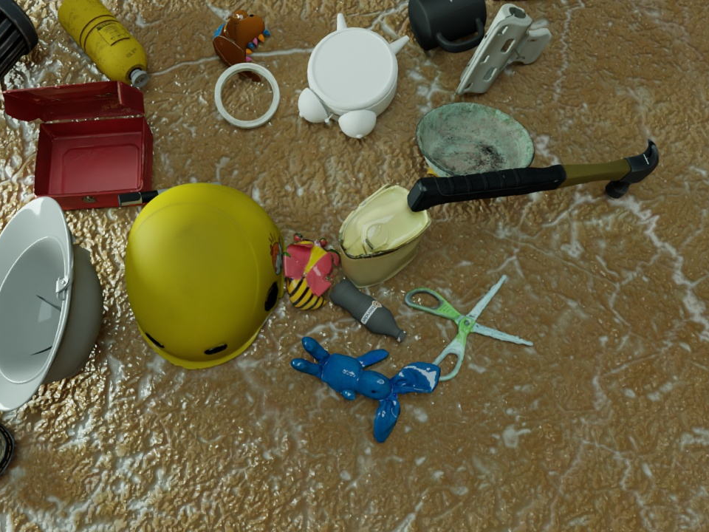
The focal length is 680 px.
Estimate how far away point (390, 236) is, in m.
0.817
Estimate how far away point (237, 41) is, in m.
0.973
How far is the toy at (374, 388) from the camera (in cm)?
82.9
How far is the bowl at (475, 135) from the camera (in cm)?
91.3
